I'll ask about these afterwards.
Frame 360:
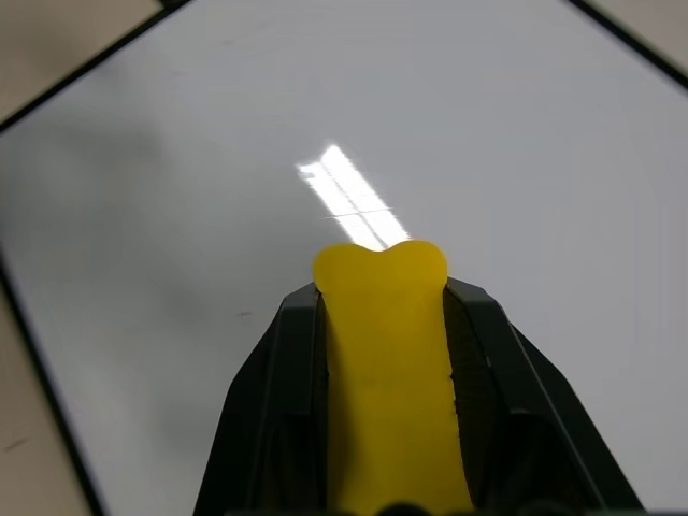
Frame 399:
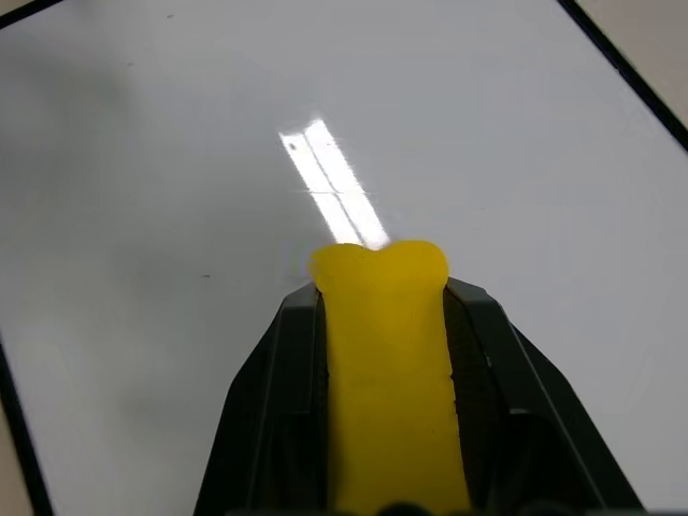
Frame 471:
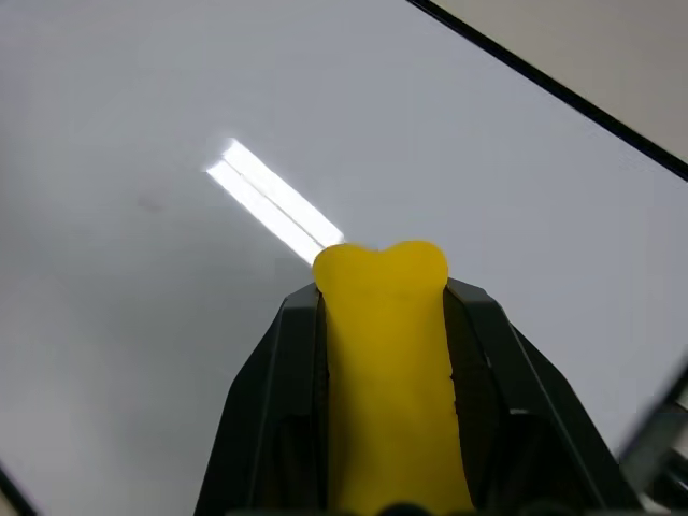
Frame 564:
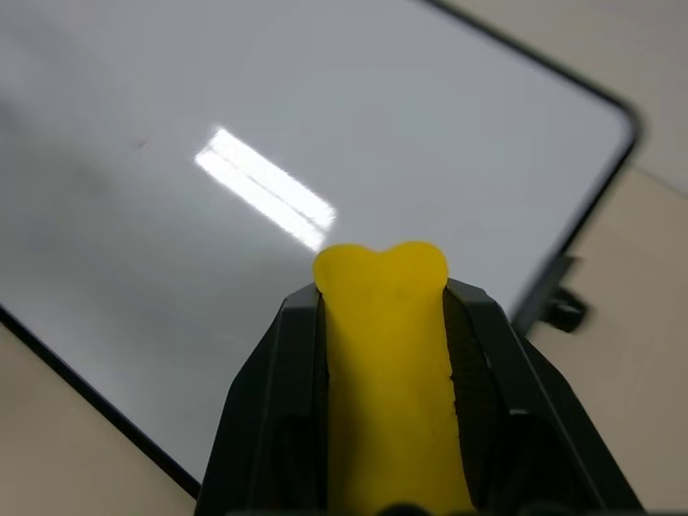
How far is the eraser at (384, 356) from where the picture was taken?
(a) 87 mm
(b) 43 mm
a

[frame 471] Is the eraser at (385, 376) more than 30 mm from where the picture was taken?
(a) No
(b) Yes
b

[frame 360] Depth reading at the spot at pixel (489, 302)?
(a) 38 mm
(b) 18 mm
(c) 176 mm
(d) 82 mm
d

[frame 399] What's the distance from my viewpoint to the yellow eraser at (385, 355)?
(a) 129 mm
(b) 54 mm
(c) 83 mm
c

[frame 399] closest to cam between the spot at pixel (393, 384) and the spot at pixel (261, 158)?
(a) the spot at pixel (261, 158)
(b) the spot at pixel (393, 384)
b

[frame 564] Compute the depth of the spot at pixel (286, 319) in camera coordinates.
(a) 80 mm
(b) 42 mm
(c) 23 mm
a

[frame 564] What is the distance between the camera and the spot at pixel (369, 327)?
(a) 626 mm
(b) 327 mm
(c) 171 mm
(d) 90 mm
d

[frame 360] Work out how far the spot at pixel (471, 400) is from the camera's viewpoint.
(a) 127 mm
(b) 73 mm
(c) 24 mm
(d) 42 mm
b

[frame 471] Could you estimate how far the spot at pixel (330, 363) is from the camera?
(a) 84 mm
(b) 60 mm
a

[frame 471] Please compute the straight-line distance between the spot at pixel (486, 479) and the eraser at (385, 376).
25 mm

